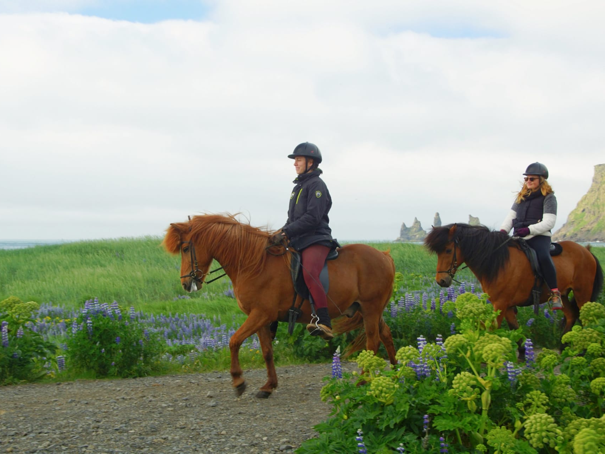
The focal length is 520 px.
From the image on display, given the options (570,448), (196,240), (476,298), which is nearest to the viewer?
(570,448)

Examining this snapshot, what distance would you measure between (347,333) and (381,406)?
16.0 feet

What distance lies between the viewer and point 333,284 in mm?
6345

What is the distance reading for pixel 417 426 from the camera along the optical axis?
12.1 feet

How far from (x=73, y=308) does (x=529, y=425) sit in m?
11.1

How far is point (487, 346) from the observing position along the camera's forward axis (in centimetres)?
324

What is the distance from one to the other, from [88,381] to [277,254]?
3.34 metres

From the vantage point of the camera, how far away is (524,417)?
359cm

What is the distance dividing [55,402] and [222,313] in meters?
6.26

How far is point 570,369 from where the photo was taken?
13.8ft

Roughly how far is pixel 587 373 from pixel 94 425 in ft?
14.2

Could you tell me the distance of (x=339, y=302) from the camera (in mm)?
6411

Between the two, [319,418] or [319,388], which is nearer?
[319,418]

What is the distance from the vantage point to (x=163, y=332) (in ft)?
33.1

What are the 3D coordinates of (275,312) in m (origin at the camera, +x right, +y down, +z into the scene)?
(-0.32, 1.01, 6.14)

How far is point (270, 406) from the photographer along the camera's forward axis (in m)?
5.72

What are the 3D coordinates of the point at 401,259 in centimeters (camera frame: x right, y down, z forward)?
(356, 119, 1879)

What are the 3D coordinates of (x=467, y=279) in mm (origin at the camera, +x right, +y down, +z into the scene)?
(4757, 1517, 14971)

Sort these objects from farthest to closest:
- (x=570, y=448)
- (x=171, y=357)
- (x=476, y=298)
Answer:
(x=171, y=357) > (x=476, y=298) > (x=570, y=448)

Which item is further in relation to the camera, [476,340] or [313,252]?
[313,252]

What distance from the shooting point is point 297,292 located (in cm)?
622

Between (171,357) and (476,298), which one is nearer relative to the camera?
(476,298)

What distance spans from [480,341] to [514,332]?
58cm
